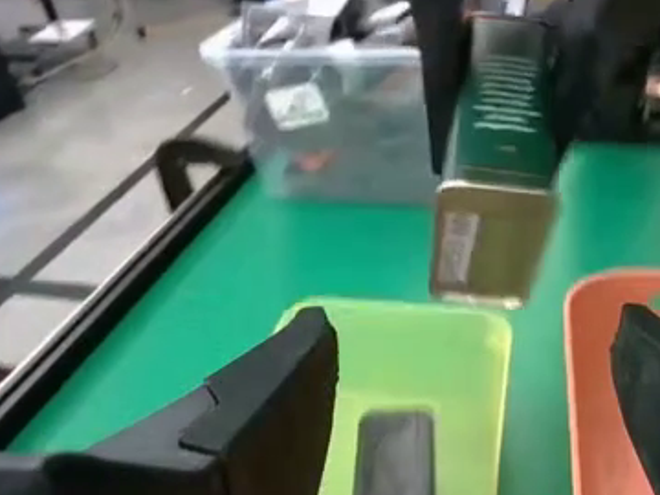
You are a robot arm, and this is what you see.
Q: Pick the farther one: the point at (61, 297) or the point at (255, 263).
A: From the camera's viewpoint, the farther of the point at (61, 297) and the point at (255, 263) is the point at (61, 297).
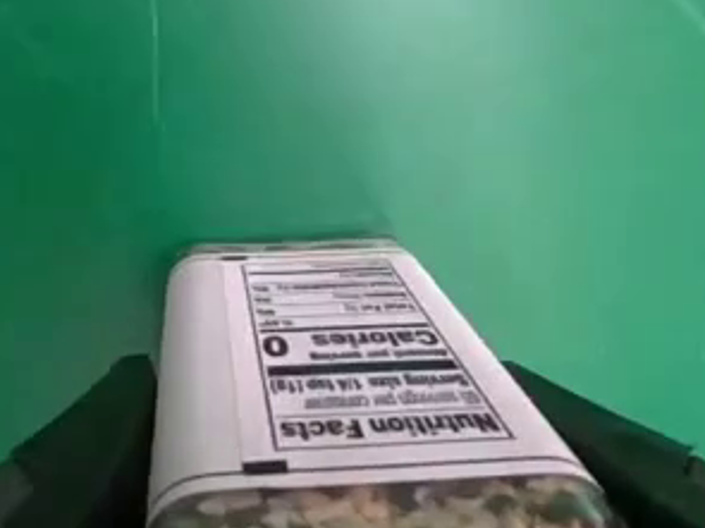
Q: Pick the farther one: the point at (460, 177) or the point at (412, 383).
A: From the camera's viewpoint, the farther of the point at (460, 177) and the point at (412, 383) is the point at (460, 177).
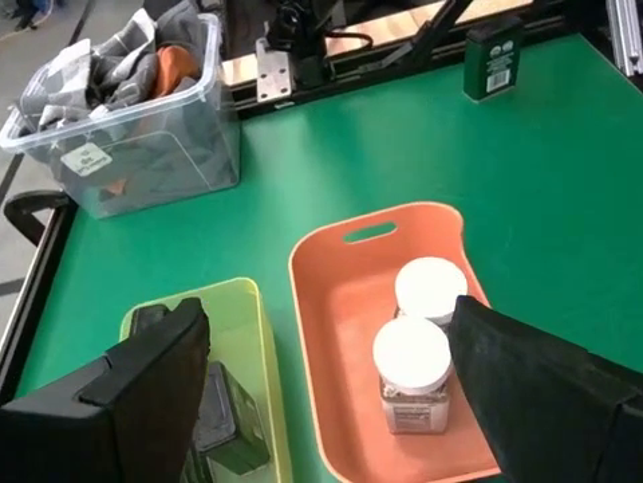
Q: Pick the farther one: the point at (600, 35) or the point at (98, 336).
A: From the camera's viewpoint, the farther of the point at (600, 35) and the point at (98, 336) is the point at (600, 35).
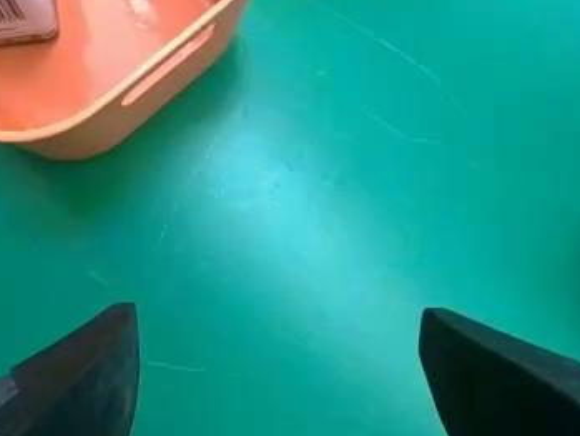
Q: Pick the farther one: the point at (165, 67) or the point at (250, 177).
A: From the camera's viewpoint, the farther of the point at (165, 67) and the point at (250, 177) is the point at (250, 177).
